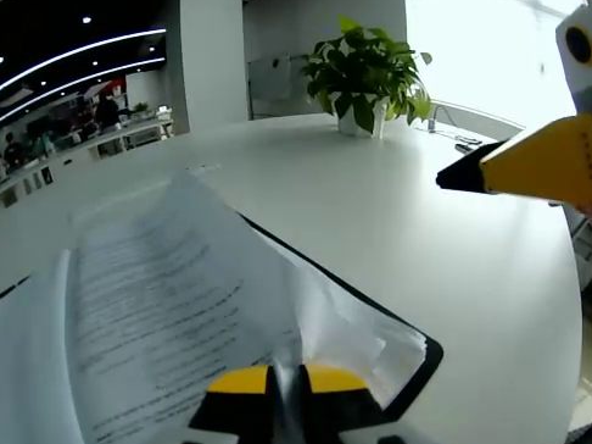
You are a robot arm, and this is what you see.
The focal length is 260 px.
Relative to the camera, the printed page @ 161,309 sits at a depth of 5.6 in.
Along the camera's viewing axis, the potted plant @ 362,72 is 21.7 in out.
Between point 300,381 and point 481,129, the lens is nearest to point 300,381.
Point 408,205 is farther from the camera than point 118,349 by 7.4 in.
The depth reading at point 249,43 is 126.8 in.
